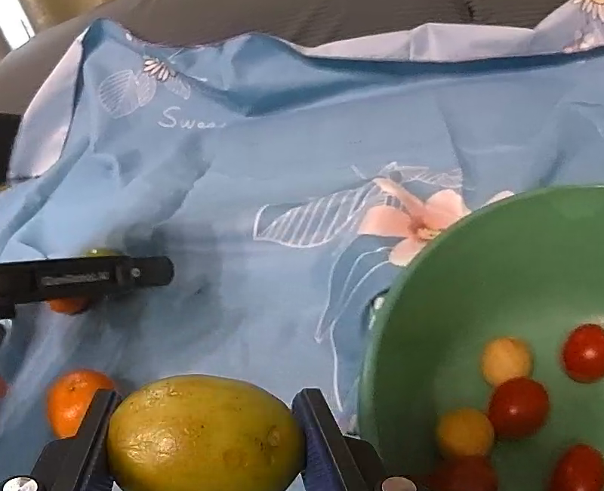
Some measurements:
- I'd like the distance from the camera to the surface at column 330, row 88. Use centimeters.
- I'd estimate 55.0 cm.
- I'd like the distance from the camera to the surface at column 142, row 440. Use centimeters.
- I'd estimate 8.7 cm.
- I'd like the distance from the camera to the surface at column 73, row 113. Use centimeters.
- I'd estimate 60.5 cm.
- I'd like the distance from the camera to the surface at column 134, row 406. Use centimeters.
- I'd estimate 9.4 cm.
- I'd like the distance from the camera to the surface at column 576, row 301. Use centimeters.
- I'd estimate 21.3 cm.
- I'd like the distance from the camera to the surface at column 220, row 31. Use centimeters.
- I'd estimate 54.1 cm.
